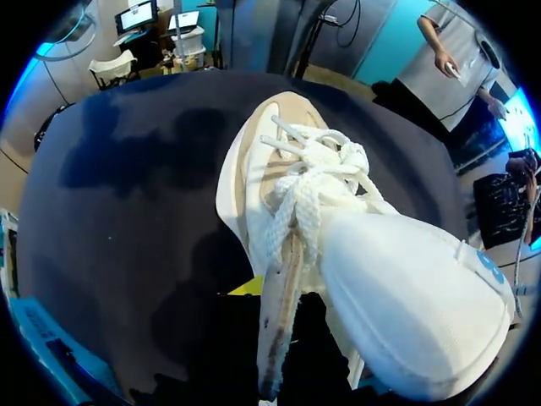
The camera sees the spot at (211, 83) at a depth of 30.3 cm.
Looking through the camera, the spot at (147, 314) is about 17.3 cm away.
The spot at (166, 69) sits 133.7 cm from the camera.
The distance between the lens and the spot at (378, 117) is 35.6 cm.
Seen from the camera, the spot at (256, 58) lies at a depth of 50.0 cm.
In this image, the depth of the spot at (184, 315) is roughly 18.4 cm.
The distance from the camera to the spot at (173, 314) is 18.1 cm.
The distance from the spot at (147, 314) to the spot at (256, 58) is 78.8 cm.
